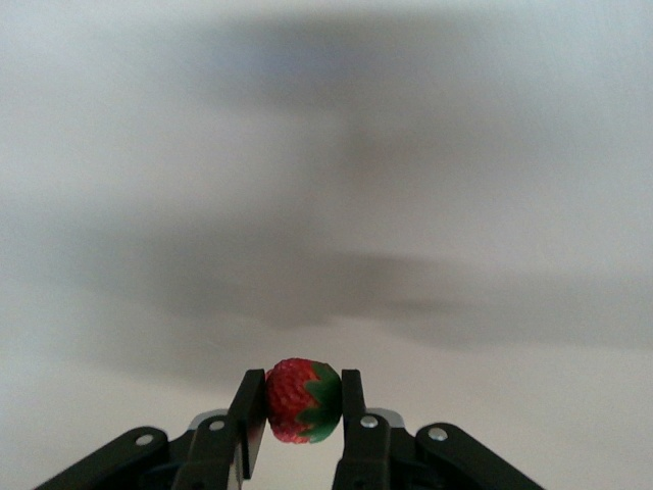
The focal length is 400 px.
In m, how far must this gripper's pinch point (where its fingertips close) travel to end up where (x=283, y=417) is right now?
0.02

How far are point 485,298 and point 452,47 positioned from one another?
115 mm

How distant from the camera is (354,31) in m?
0.15

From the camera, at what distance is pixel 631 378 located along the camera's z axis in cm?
19.5

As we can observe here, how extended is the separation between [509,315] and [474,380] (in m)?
0.05

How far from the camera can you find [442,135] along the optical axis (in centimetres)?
16.4

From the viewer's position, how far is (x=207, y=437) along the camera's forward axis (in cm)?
11.1

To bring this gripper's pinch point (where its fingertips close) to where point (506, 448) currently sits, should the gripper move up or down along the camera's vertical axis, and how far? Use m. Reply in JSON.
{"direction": "down", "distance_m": 0.062}

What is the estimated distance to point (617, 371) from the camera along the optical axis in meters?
0.20

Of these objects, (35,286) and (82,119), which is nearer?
(82,119)

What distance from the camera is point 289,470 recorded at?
0.979 feet

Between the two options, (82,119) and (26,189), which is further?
(26,189)

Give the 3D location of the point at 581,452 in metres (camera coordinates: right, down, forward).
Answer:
(0.145, 0.118, 0.224)

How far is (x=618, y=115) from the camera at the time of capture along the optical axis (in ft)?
0.48

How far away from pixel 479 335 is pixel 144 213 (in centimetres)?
19.3

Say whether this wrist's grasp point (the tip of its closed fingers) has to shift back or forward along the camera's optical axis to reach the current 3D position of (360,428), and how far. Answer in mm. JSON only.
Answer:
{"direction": "back", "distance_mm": 50}

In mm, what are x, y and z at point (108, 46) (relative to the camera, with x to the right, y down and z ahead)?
(-101, -92, 180)

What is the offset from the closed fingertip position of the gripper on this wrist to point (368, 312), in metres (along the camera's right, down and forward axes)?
(0.032, -0.024, 0.051)

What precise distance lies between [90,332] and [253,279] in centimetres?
14.7

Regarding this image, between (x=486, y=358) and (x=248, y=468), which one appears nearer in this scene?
(x=248, y=468)

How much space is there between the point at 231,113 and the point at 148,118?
0.04 meters

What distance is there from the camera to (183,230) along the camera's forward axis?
0.717 ft

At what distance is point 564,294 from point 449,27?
12.9 centimetres

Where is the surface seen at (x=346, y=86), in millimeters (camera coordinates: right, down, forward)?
(7, -67, 164)

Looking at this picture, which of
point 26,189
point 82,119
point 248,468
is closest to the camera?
point 248,468

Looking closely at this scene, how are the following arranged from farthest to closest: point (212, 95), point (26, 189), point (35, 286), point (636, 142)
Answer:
point (35, 286) > point (26, 189) > point (212, 95) > point (636, 142)

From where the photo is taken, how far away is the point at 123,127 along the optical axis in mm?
197
